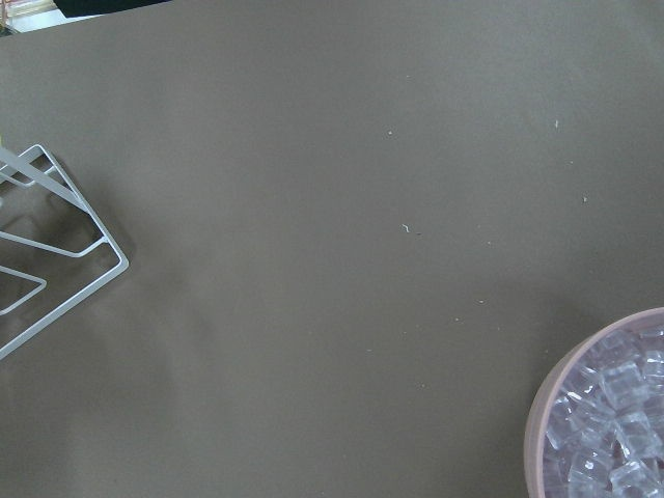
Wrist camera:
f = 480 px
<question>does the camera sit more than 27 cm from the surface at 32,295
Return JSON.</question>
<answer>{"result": true}</answer>
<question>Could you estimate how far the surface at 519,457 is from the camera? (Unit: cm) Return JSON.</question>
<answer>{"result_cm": 36.4}</answer>
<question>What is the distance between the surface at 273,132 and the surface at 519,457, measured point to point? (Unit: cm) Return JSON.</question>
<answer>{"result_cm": 32.8}</answer>
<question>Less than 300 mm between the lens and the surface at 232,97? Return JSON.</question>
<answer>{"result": false}</answer>
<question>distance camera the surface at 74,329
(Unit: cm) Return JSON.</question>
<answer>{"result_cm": 38.3}</answer>
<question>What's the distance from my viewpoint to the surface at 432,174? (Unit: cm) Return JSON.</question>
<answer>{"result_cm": 41.3}</answer>
